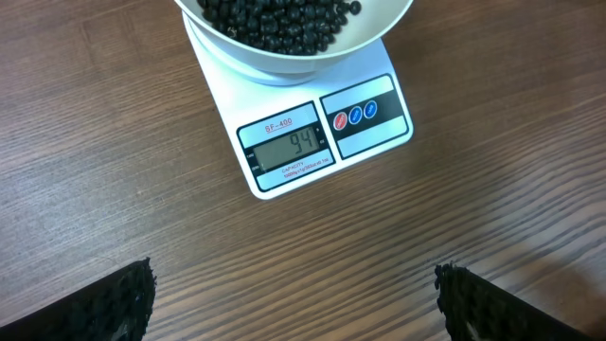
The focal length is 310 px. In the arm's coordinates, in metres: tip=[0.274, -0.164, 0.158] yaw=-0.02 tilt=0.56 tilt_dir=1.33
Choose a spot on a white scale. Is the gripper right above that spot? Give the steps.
White scale: at (310, 127)
Going straight down, the gripper lands at: (276, 228)
Error right in the picture: about 0.025 m
Error up in the picture: about 0.084 m
Picture right, in the arm's axes = (cos(yaw), sin(yaw)) = (cos(-0.02), sin(-0.02)) = (1.000, -0.020)
Picture up, in the arm's axes = (-sin(yaw), cos(yaw)) = (0.020, 1.000)
Move = error right * picture right + error up * picture up = 0.025 * (1.000, -0.020) + 0.084 * (0.020, 1.000) = (0.027, 0.084) m
Target = tip + move = (0.274, -0.164) + (0.027, 0.084) = (0.301, -0.080) m
Length of the move = sqrt(0.027^2 + 0.084^2) = 0.088 m
Lined up (within 0.02 m)? 0.088 >= 0.02, so no
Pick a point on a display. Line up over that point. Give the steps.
Display: at (295, 145)
Going straight down, the gripper lands at: (276, 228)
Error right in the picture: about 0.014 m
Error up in the picture: about 0.068 m
Picture right, in the arm's axes = (cos(yaw), sin(yaw)) = (cos(-0.02), sin(-0.02)) = (1.000, -0.020)
Picture up, in the arm's axes = (-sin(yaw), cos(yaw)) = (0.020, 1.000)
Move = error right * picture right + error up * picture up = 0.014 * (1.000, -0.020) + 0.068 * (0.020, 1.000) = (0.015, 0.068) m
Target = tip + move = (0.274, -0.164) + (0.015, 0.068) = (0.289, -0.096) m
Length of the move = sqrt(0.015^2 + 0.068^2) = 0.070 m
Already lined up (within 0.02 m)? 0.070 >= 0.02, so no
